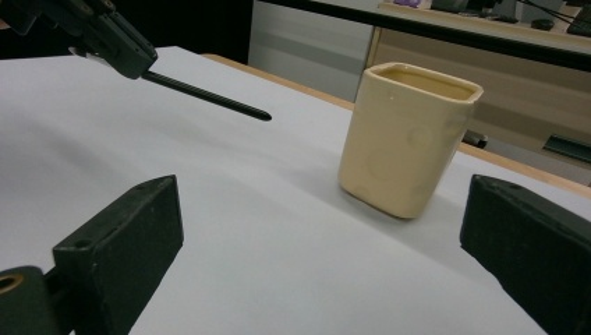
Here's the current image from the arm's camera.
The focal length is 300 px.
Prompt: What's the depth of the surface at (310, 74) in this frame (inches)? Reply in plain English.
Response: 65.8 in or so.

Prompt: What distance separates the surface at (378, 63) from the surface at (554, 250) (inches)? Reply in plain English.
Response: approx 59.4 in

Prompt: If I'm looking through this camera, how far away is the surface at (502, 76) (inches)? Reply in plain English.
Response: Somewhere near 46.2 in.

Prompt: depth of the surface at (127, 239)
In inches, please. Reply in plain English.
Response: 2.5 in.

